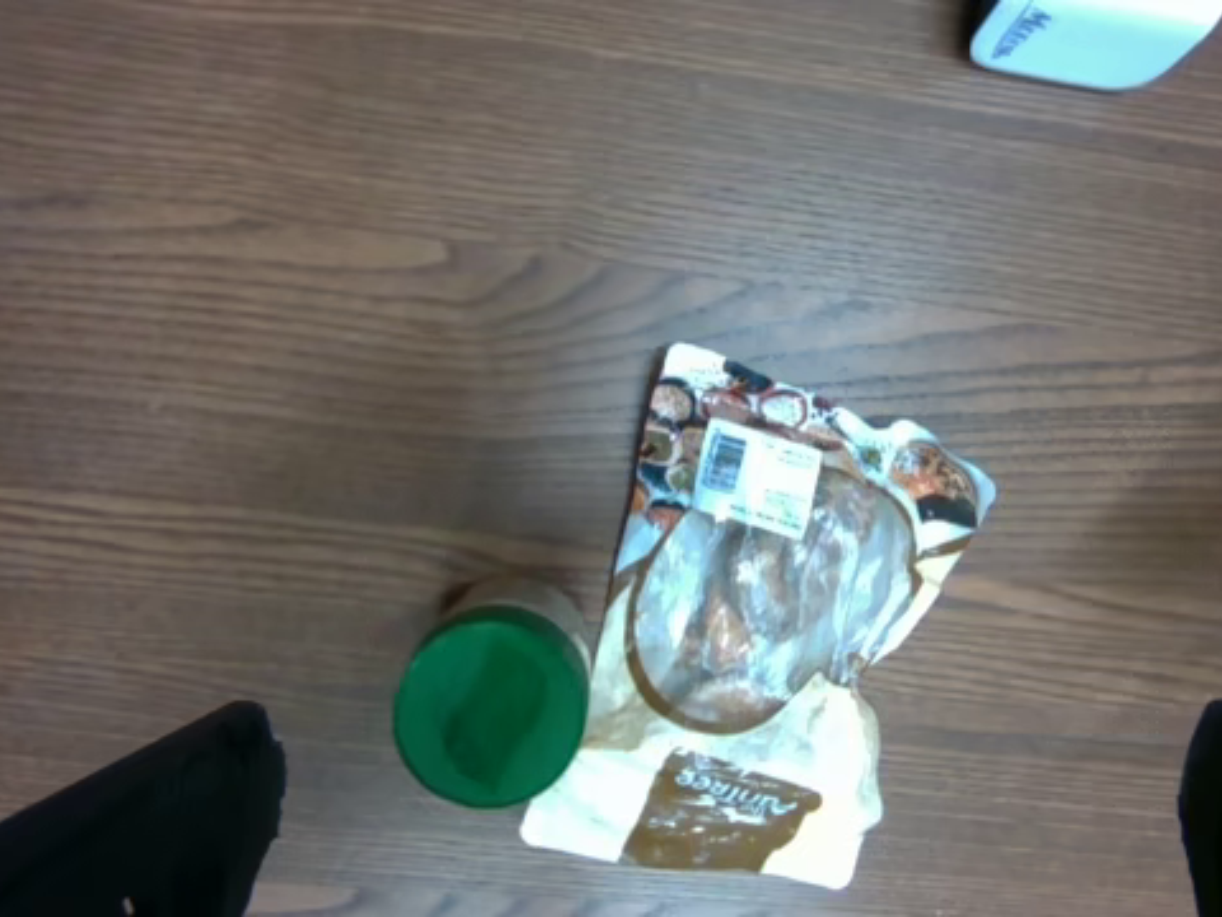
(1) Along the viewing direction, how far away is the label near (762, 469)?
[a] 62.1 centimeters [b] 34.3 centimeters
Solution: [b] 34.3 centimeters
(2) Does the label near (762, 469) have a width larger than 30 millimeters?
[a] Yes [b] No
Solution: [a] Yes
